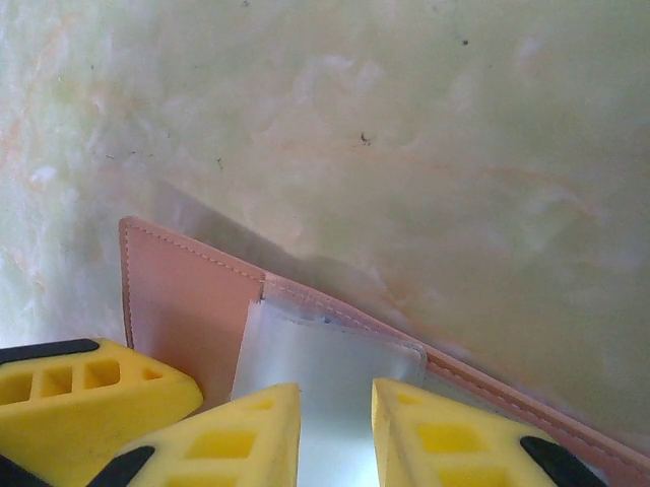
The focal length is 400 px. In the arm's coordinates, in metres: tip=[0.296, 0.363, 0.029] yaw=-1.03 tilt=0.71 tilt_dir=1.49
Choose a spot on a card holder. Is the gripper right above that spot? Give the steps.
Card holder: pixel (188, 293)
Spot straight below the gripper: (359, 383)
Error right in the image ≈ -0.070 m
Error up in the image ≈ 0.018 m
Image right, in the arm's axes = (cos(yaw), sin(yaw)) = (cos(-1.03), sin(-1.03)) = (0.515, -0.857)
Image up, in the arm's axes = (-sin(yaw), cos(yaw)) = (0.857, 0.515)
Move = error right × image right + error up × image up = -0.070 × (0.515, -0.857) + 0.018 × (0.857, 0.515) = (-0.021, 0.069) m
New position = tip + move = (0.296, 0.363) + (-0.021, 0.069) = (0.275, 0.432) m
Length of the move = √((-0.021)² + 0.069²) = 0.072 m
Lined up (within 0.02 m)? 0.072 ≥ 0.02, so no
